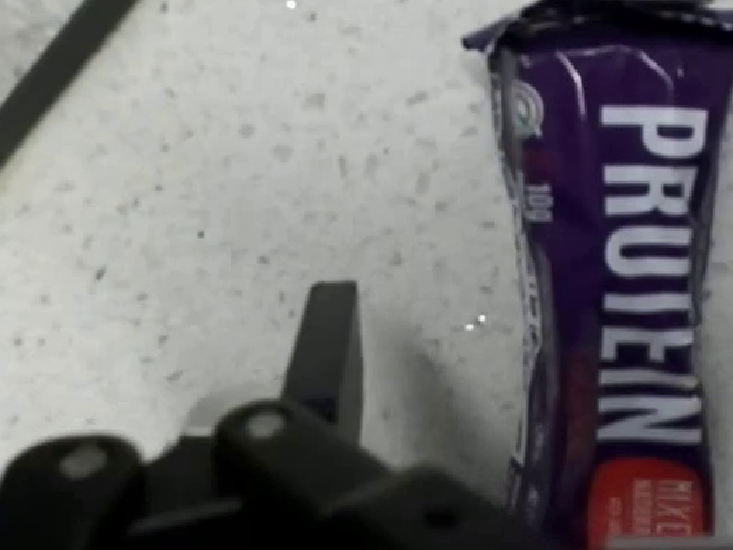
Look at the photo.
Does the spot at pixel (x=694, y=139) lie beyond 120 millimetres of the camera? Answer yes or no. yes
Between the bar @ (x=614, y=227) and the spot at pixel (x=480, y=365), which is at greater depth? spot at pixel (x=480, y=365)
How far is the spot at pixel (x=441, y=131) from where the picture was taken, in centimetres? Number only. 18.8
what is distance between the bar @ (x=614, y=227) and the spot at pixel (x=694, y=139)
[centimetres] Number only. 2.0
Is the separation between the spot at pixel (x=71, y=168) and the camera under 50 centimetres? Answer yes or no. yes
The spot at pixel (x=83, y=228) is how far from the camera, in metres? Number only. 0.205
